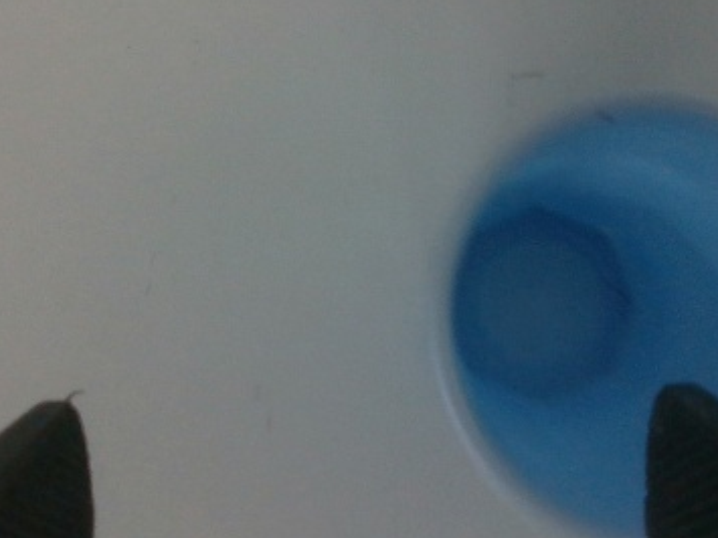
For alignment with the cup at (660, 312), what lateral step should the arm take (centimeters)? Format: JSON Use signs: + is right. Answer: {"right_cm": 7.5}
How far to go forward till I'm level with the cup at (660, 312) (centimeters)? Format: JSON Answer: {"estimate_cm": 10.1}
